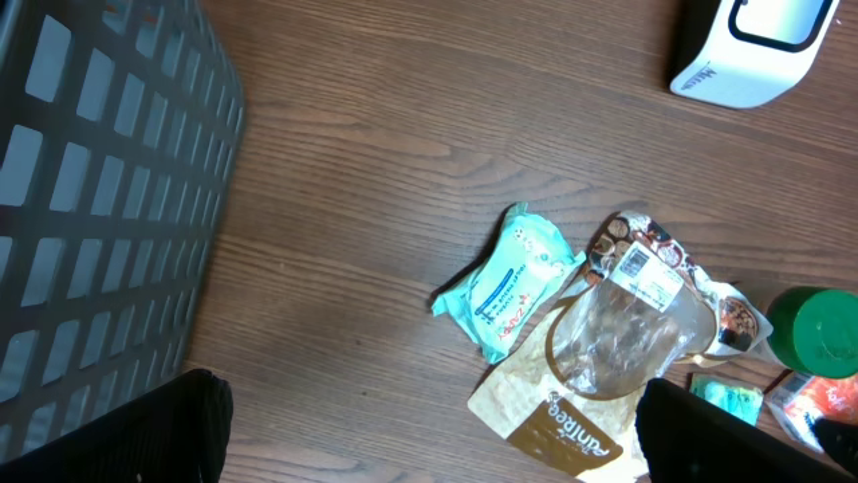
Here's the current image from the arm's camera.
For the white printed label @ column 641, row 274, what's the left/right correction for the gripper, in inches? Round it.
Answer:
Roughly 7in right.
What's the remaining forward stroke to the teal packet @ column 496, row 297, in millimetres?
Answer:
227mm forward.
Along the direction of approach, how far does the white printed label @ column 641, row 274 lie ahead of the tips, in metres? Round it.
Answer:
Roughly 0.24m.
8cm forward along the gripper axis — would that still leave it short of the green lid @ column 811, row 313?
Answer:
Yes
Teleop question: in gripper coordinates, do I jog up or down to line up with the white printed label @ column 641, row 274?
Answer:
The gripper should go down.
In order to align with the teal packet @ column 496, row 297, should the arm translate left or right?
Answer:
Looks like right.
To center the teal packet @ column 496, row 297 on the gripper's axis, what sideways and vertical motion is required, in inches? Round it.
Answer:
Go 2in right and 5in down.
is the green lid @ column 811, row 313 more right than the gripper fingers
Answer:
Yes
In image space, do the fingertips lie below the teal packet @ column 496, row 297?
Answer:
Yes.
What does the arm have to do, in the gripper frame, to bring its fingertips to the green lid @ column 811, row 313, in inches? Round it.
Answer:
It's 11in right, 4in down and 7in forward.
